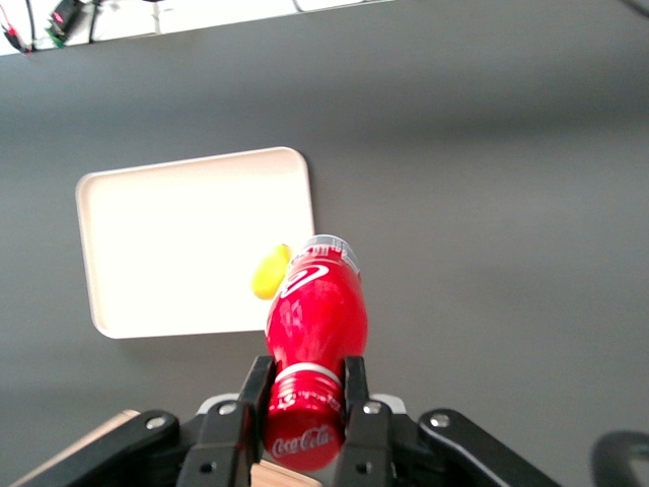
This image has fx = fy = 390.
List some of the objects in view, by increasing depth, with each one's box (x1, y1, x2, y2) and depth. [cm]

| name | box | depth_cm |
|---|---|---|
| yellow lemon | [251, 245, 291, 299] | 54.7 |
| white rectangular tray | [76, 147, 313, 338] | 59.7 |

